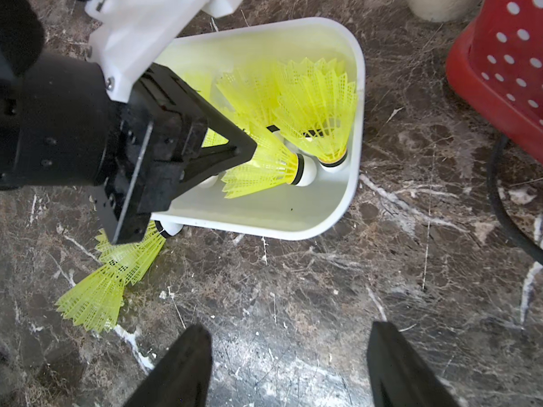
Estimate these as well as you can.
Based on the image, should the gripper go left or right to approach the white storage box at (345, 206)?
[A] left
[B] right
B
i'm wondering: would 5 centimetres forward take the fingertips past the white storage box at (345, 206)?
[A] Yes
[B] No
B
